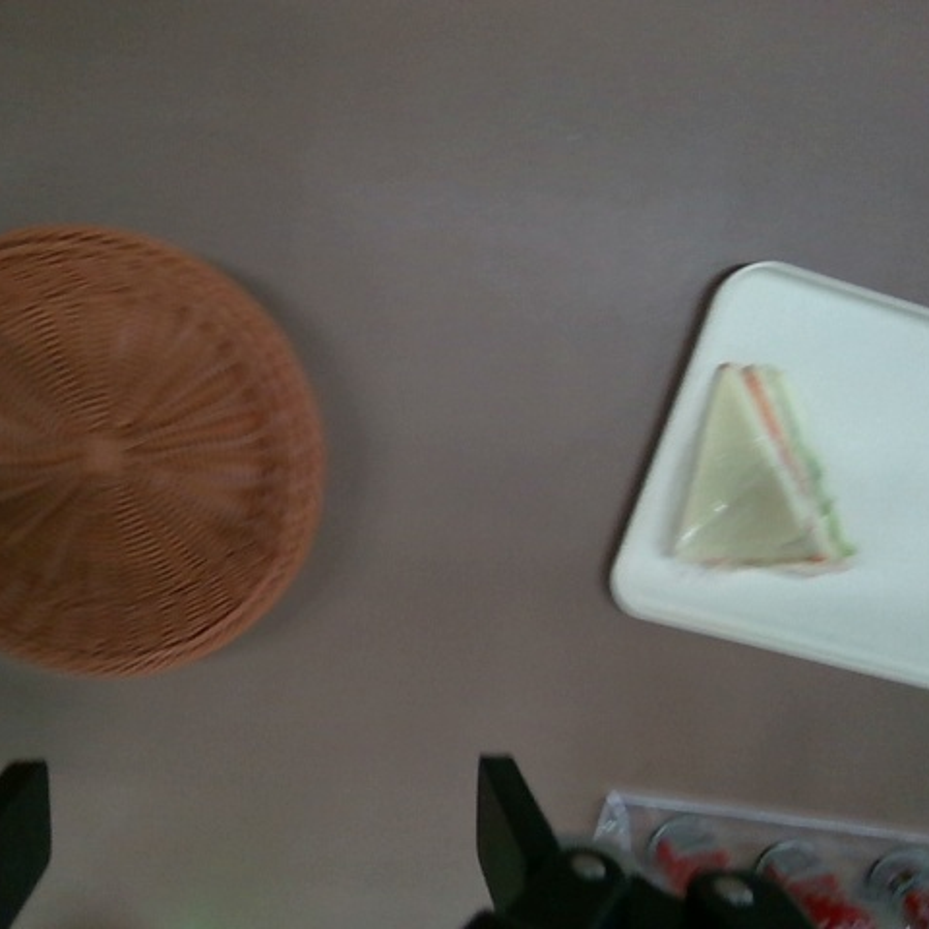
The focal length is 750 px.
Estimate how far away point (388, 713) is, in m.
0.581
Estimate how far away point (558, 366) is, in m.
0.526
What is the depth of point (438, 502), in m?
0.546
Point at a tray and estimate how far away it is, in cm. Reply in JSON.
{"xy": [908, 581], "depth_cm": 56.9}
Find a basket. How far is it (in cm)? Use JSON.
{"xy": [88, 446], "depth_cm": 51.0}
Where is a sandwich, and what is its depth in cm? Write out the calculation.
Location: (757, 475)
Edge pixels: (761, 567), (771, 366)
Size in pixels = √((771 − 761)² + (567 − 366)²) = 201 px
True size ≈ 14.8 cm
Depth = focal length × true size / size in pixels = 750 × 14.8 / 201 = 55.2 cm
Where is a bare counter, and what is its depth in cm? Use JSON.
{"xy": [463, 233], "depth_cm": 50.5}
